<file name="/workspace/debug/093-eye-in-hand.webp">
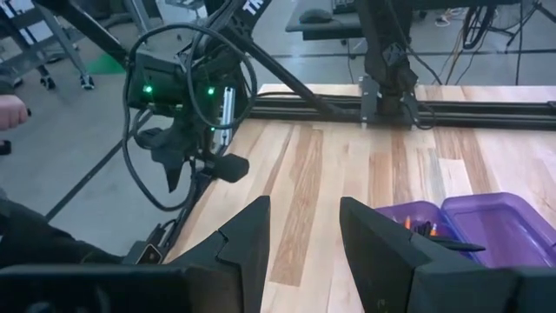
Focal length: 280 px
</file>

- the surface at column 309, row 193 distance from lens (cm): 53
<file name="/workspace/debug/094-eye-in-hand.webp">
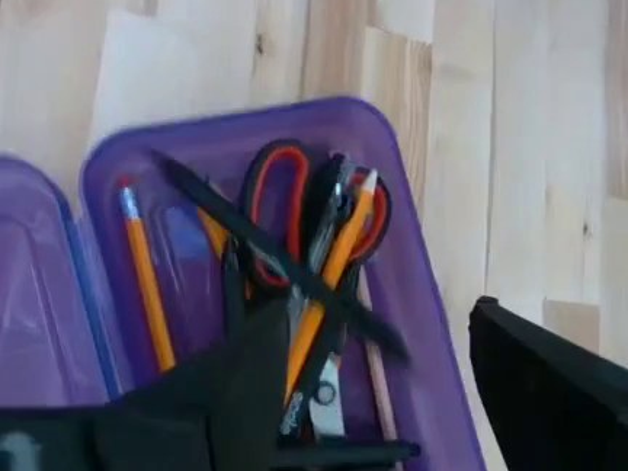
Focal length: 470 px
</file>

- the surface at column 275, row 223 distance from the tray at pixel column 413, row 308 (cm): 8
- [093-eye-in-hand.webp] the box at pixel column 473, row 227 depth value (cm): 44
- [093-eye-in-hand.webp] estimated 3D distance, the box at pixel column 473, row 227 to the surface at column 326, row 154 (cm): 29
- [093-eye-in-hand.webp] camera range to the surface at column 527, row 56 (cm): 248
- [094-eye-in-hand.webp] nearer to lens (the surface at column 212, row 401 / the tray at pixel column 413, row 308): surface at column 212, row 401
